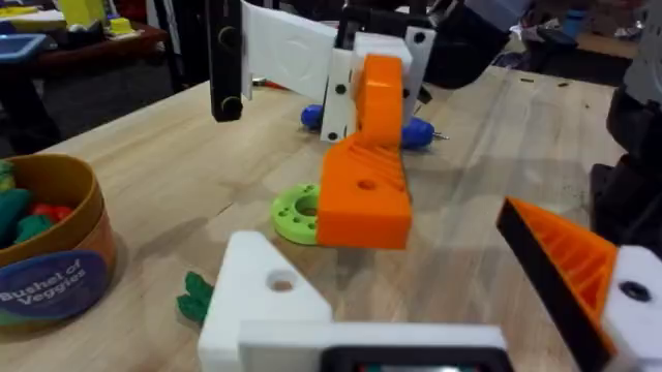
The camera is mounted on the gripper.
Q1. is the camera less than 49 inches away from the blue screwdriver near (415, 131)
A1. yes

Q2. What's the depth to the surface at (387, 176), in inches?
A2. 6.7

Q3. Report the depth value at the surface at (622, 225). Answer in inches.
A3. 16.7

Q4. closer one? the surface at (441, 185) / the surface at (382, 168)
A4. surface at (382, 168)

Q5. From the camera, how far is the surface at (107, 84), in inches?
A5. 124.8

Q6. Guess how far the surface at (613, 309) is from the lens. Answer in inches.
A6. 6.4

Q7. Check: the surface at (283, 352) nearer than 2 inches to camera?
A7. no

